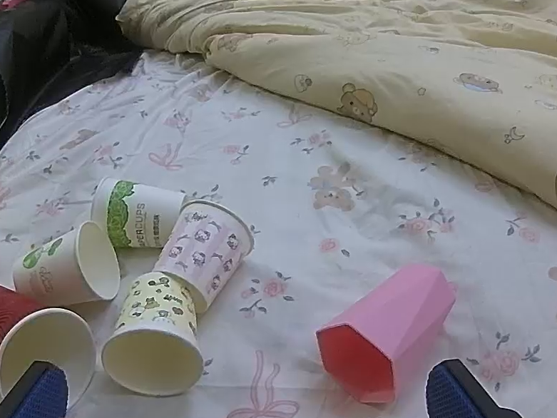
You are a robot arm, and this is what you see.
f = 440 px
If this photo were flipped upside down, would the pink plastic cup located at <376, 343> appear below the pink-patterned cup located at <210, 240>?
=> No.
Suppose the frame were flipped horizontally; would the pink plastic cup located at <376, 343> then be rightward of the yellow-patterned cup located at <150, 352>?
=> No.
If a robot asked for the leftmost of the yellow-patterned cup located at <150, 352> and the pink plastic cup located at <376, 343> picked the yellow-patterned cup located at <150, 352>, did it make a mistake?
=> No.
